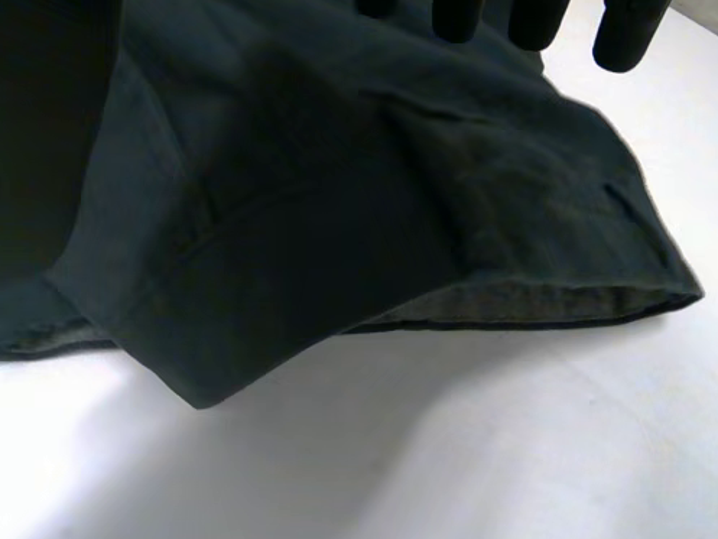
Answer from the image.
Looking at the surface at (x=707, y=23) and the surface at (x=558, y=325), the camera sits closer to the surface at (x=558, y=325).
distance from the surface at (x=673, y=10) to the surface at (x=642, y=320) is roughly 48.9 cm
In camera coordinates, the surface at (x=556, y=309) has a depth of 27.1 cm.
